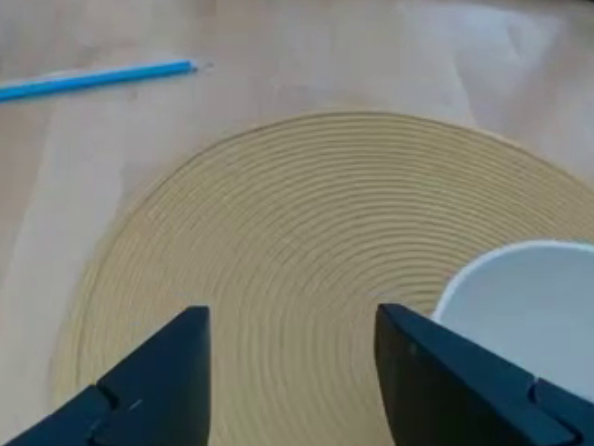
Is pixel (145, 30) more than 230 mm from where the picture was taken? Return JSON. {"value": true}
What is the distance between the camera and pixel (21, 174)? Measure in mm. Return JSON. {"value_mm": 318}
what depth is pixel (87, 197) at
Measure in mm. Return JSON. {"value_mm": 319}
